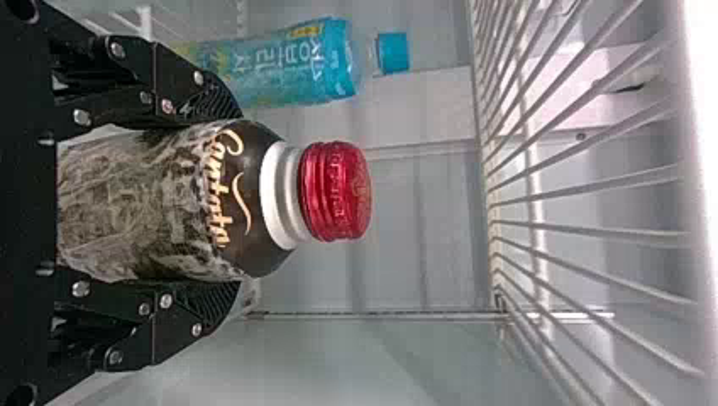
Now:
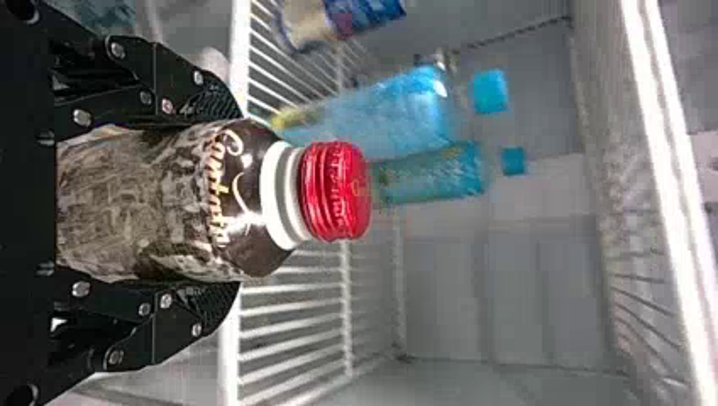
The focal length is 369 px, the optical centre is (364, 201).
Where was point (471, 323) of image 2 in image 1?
[339, 268]
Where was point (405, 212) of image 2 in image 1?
hidden
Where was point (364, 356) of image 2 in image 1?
hidden
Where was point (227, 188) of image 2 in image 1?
moved
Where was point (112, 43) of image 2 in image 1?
on the gripper
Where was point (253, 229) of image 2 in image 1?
moved
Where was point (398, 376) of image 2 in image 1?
[242, 341]
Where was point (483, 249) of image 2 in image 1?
hidden
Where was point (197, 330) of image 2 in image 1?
on the gripper
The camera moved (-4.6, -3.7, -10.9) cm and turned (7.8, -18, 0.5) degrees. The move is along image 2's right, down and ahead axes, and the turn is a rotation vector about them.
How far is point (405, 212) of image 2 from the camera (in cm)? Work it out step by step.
In image 1: hidden, so can't triangulate
Depth by eye ≈ 58.8 cm
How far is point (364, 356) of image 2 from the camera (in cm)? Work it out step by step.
In image 1: hidden, so can't triangulate
Depth by eye ≈ 47.7 cm
